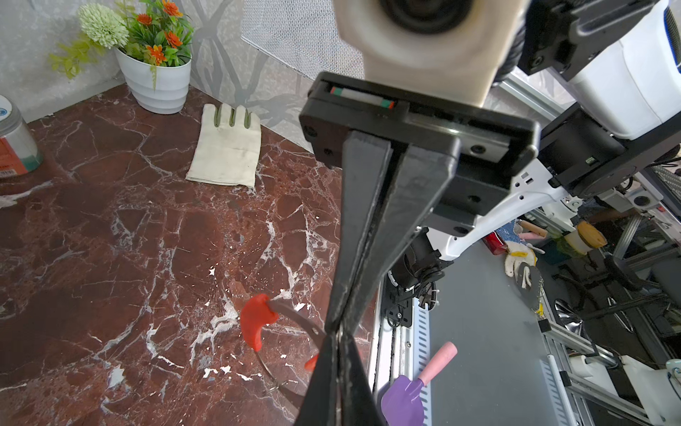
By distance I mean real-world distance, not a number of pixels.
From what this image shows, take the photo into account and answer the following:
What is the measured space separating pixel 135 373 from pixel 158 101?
1.578 ft

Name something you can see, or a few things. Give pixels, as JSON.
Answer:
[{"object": "tiny ring", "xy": [272, 387]}, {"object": "keyring", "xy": [258, 322]}, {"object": "tag", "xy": [310, 363]}]

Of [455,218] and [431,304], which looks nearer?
[455,218]

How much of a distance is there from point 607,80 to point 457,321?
1.658ft

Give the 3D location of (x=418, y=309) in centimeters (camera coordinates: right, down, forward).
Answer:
(17.7, 20.2, 53.2)

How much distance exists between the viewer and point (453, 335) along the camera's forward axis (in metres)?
0.53

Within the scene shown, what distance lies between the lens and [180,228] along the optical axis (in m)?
0.42

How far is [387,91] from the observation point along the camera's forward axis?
10.7 cm

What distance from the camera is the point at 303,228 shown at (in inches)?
20.89

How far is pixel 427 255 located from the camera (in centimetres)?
43.8

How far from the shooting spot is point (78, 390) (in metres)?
0.28

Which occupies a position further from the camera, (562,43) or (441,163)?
(562,43)

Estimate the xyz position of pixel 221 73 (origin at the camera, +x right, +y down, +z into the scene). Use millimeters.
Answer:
(-329, -361, 665)

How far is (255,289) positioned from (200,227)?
0.484 ft

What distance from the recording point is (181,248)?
404mm

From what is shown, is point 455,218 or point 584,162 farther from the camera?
point 584,162

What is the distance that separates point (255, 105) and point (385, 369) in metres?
0.70

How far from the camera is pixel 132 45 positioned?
1.440 feet
